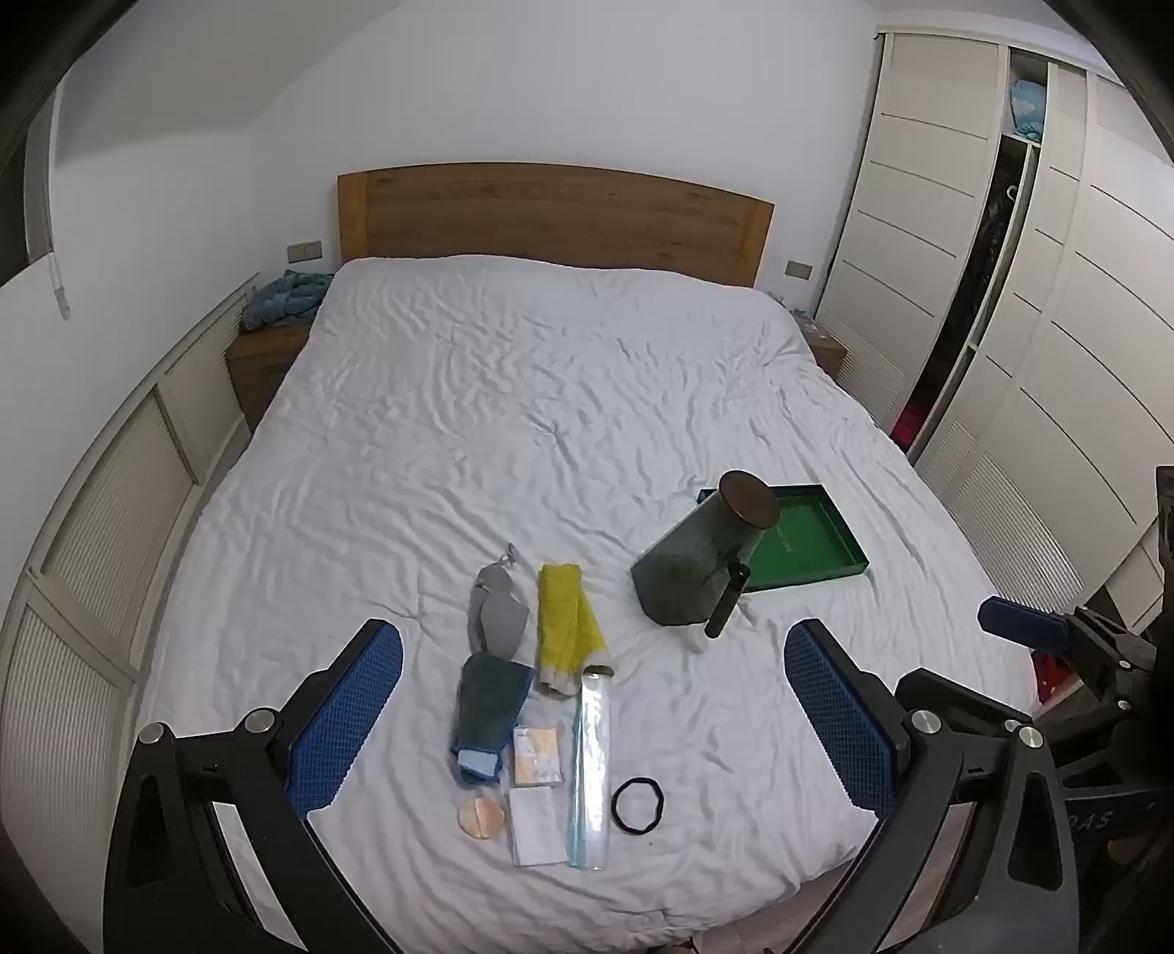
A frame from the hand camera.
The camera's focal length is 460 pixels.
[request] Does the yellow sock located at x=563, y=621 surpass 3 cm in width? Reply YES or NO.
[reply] YES
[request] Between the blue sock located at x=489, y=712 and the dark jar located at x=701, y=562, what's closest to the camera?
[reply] the blue sock
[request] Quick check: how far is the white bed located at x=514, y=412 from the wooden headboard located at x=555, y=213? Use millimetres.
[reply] approximately 1065 mm
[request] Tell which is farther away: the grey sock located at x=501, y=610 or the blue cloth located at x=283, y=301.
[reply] the blue cloth
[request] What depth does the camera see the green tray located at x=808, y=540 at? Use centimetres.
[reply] approximately 81.4 cm
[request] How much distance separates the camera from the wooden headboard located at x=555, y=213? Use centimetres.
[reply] approximately 151.7 cm
